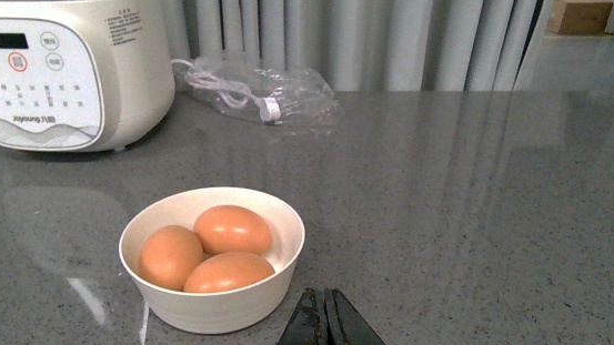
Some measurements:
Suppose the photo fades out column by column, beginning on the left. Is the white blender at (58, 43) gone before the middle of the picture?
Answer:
yes
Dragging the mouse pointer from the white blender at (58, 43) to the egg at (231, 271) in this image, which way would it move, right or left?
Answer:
right
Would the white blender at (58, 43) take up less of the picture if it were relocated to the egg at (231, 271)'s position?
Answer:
no
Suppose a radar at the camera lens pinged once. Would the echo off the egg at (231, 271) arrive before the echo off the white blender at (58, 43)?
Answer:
yes
